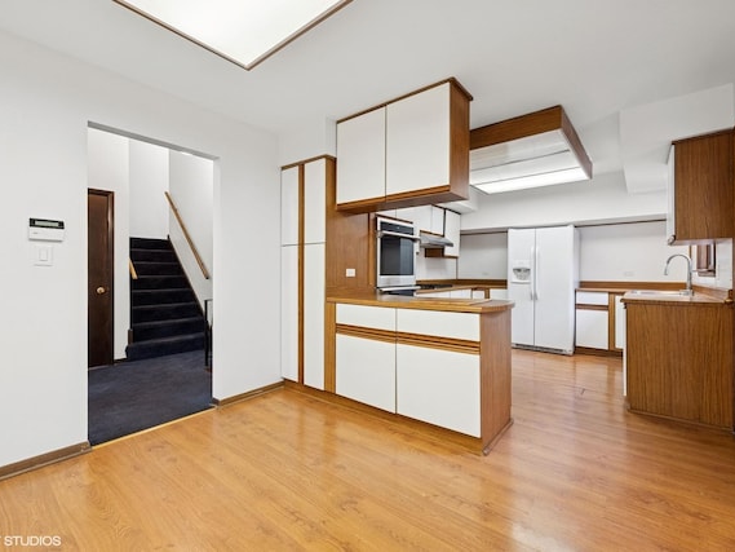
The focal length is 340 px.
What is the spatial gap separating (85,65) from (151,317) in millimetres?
3601

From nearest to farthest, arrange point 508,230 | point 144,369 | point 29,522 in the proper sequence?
point 29,522 → point 144,369 → point 508,230

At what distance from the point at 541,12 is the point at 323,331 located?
268 centimetres

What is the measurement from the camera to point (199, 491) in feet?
5.99

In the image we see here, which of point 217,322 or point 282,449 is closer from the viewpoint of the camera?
point 282,449

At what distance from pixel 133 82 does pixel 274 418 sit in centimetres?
273

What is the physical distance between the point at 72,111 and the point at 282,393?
8.85 feet

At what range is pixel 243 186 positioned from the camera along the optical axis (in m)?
3.20

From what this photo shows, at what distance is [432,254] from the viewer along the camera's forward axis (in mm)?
5791

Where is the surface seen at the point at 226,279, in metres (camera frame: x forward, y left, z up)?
(3.06, 1.25, -0.04)

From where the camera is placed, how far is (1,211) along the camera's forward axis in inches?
78.0

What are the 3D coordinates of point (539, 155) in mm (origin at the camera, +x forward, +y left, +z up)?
(3296, -1645, 1149)

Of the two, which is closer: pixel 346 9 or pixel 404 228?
pixel 346 9

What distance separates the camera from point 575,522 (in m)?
1.58

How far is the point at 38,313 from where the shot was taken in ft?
6.88

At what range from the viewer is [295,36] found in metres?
1.82

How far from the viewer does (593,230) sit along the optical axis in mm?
5360

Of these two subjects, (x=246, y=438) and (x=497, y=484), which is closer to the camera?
(x=497, y=484)

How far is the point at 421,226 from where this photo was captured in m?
4.91

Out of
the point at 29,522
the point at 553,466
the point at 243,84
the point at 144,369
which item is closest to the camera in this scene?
the point at 29,522

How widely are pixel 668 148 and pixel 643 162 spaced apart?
0.36 m

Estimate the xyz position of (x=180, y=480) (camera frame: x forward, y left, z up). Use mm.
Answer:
(1931, 1048, -1143)

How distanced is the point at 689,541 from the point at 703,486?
23.0 inches
